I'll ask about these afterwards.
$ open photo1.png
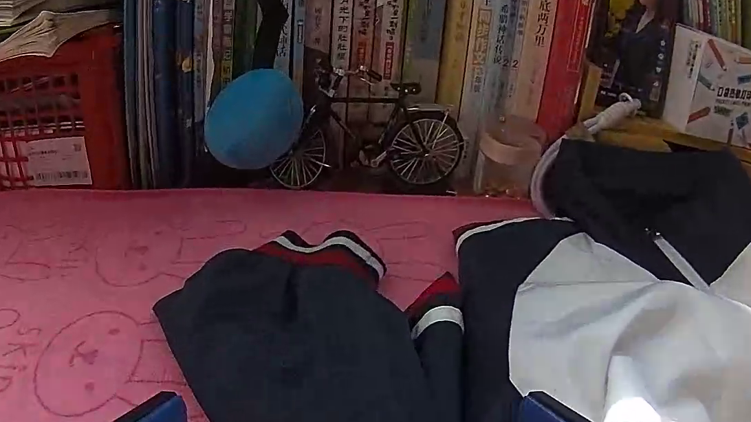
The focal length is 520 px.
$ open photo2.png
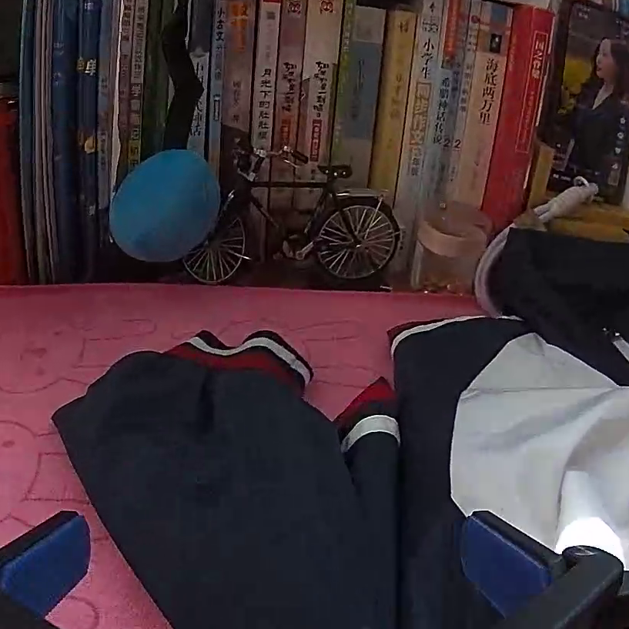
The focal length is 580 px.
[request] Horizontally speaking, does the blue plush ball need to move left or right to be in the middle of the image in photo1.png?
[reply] Right
